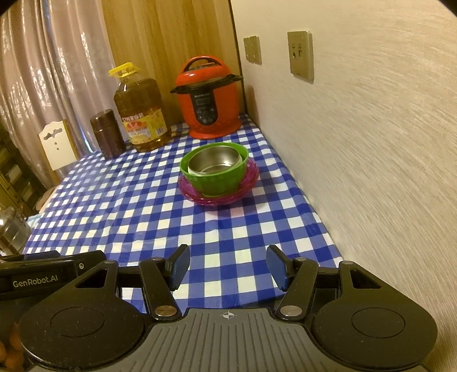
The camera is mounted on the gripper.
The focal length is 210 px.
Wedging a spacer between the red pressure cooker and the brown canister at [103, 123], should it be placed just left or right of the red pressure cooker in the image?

left

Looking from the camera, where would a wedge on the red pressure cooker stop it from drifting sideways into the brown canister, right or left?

left

